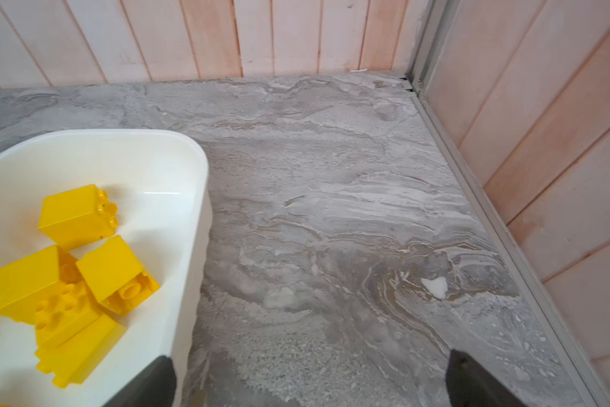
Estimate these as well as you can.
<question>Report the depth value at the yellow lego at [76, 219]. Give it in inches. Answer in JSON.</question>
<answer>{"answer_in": 8.8}</answer>
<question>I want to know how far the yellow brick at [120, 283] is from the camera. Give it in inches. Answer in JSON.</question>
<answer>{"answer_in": 7.6}</answer>
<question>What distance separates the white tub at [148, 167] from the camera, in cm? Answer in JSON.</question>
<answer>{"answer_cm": 24.9}</answer>
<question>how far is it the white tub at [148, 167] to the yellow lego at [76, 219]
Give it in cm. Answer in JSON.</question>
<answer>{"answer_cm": 6.6}</answer>
